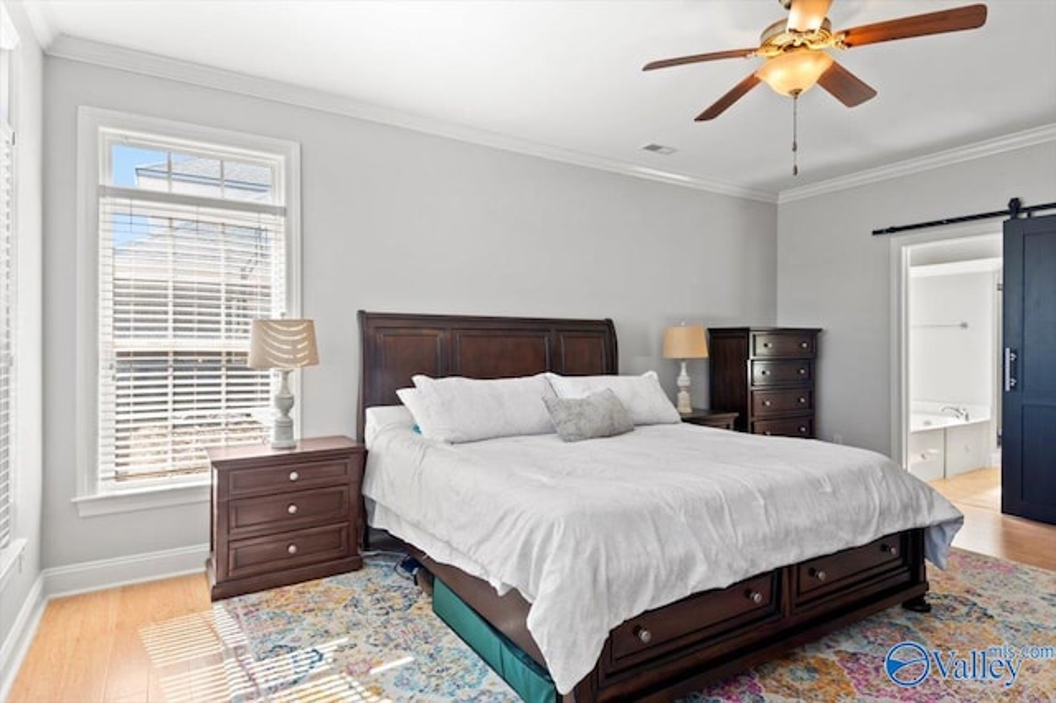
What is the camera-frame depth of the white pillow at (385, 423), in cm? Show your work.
Opposite edges: (364, 427), (414, 427)
True span across the line of sight ≈ 29.6 cm
Span in the image = 414 - 364 = 50 px
Focal length ≈ 600 px
Distance = focal length × true span / span in the image = 600 × 29.6 / 50 = 355.2 cm
